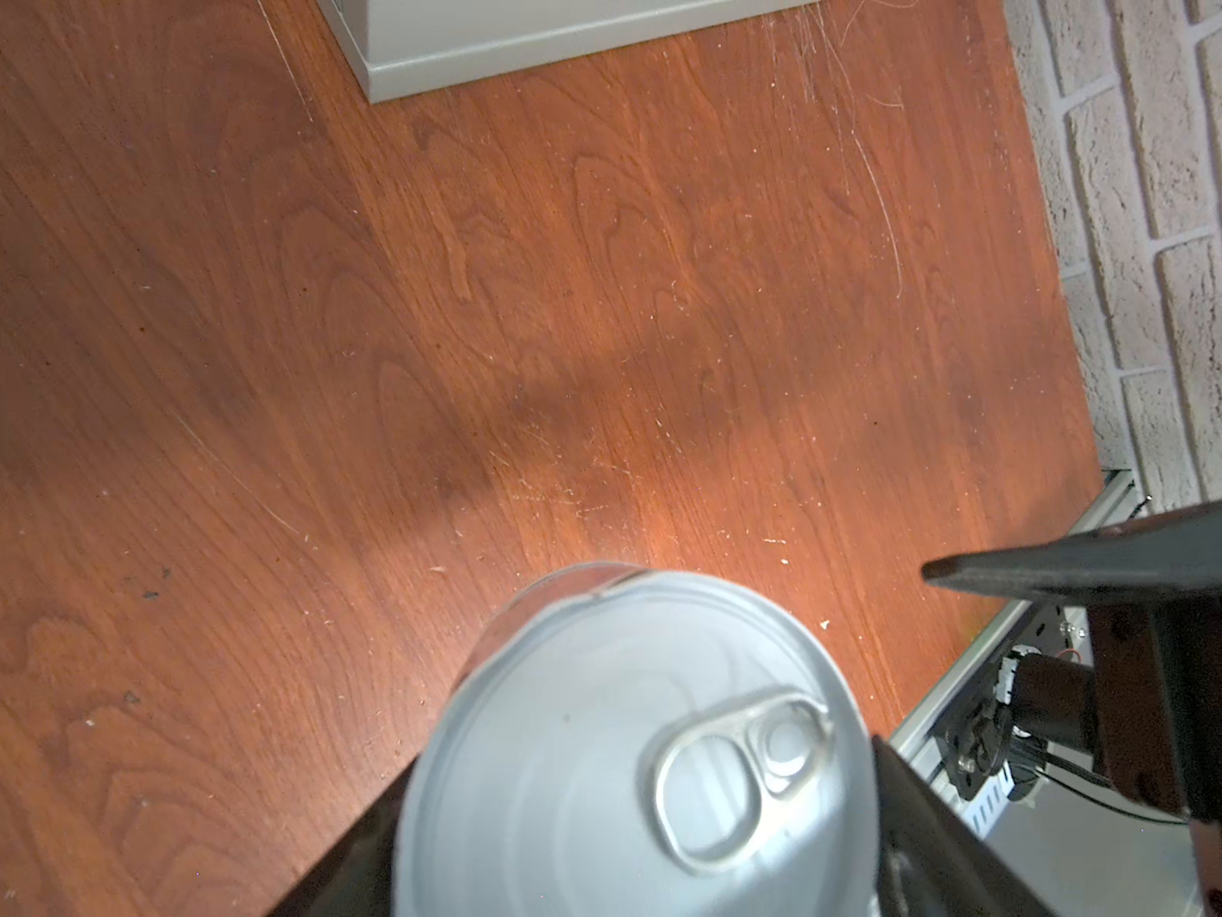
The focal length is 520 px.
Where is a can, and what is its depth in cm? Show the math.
Pixel: (646, 762)
Edge pixels: (429, 740), (868, 740)
Size in pixels = 868 - 429 = 439 px
Physical size ≈ 7.0 cm
Distance from the camera = focal length * physical size / size in pixels = 520 * 7.0 / 439 = 8.3 cm
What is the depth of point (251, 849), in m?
0.200
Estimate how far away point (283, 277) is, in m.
0.207
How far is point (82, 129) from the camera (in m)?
0.179
